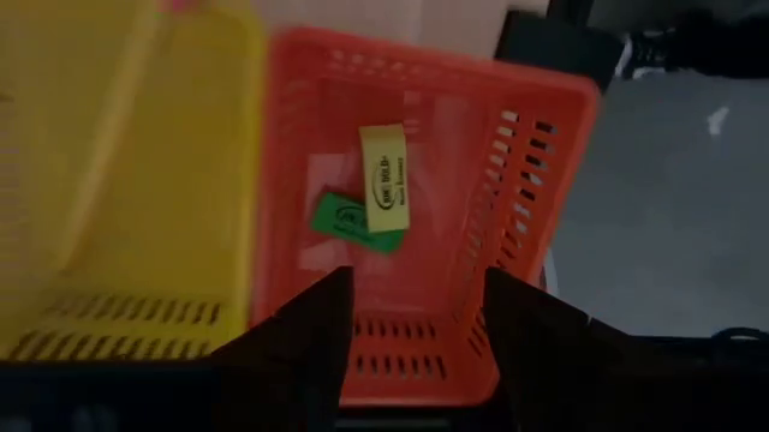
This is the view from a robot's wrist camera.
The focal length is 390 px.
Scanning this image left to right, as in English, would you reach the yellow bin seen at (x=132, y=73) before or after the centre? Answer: before
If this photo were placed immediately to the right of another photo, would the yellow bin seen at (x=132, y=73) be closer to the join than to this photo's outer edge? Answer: yes
